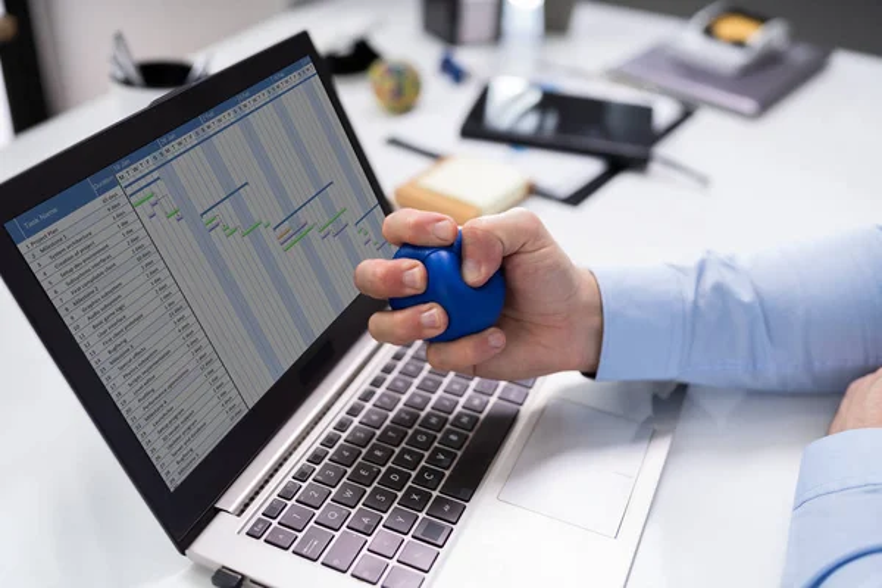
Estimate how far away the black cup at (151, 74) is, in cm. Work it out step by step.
Edge pixels: (119, 81), (187, 80)
True span across the view ≈ 7.4 cm
Span in pixels = sqrt((187 - 119)^2 + (81 - 80)^2) = 68 px
Focal length ≈ 760 px
Distance = focal length * true span / span in pixels = 760 * 7.4 / 68 = 82.7 cm
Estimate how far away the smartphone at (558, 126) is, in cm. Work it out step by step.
Edge pixels: (473, 104), (655, 136)
True span across the view ≈ 22.0 cm
Span in pixels = sqrt((655 - 473)^2 + (136 - 104)^2) = 185 px
Distance = focal length * true span / span in pixels = 760 * 22.0 / 185 = 90.4 cm
